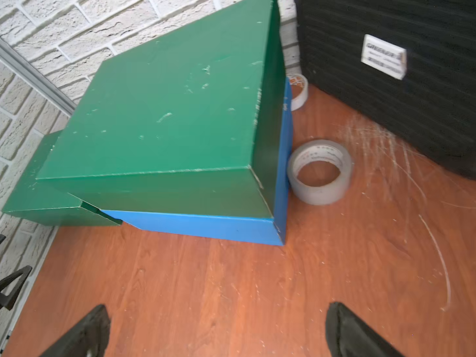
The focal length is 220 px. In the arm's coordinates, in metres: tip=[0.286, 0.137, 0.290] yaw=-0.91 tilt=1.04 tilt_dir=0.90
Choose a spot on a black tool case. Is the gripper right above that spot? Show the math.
Black tool case: at (464, 106)
Where the gripper would land: (294, 328)
Error right in the picture ≈ 0.227 m
Error up in the picture ≈ 0.199 m
Picture right, in the arm's axes = (cos(yaw), sin(yaw)) = (cos(-0.91), sin(-0.91)) = (0.614, -0.790)
Picture up, in the arm's axes = (-sin(yaw), cos(yaw)) = (0.790, 0.614)
Move = error right × picture right + error up × picture up = 0.227 × (0.614, -0.790) + 0.199 × (0.790, 0.614) = (0.297, -0.057) m
Goal = tip + move = (0.286, 0.137) + (0.297, -0.057) = (0.583, 0.080) m
Distance to move = √(0.297² + (-0.057)²) = 0.302 m
Lined up (within 0.02 m)? 0.302 ≥ 0.02, so no
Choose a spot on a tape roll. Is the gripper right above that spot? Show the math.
Tape roll: at (327, 151)
Where the gripper would land: (294, 328)
Error right in the picture ≈ 0.098 m
Error up in the picture ≈ 0.251 m
Picture right, in the arm's axes = (cos(yaw), sin(yaw)) = (cos(-0.91), sin(-0.91)) = (0.614, -0.790)
Picture up, in the arm's axes = (-sin(yaw), cos(yaw)) = (0.790, 0.614)
Move = error right × picture right + error up × picture up = 0.098 × (0.614, -0.790) + 0.251 × (0.790, 0.614) = (0.258, 0.077) m
Goal = tip + move = (0.286, 0.137) + (0.258, 0.077) = (0.544, 0.214) m
Distance to move = √(0.258² + 0.077²) = 0.269 m
Lined up (within 0.02 m)? 0.269 ≥ 0.02, so no
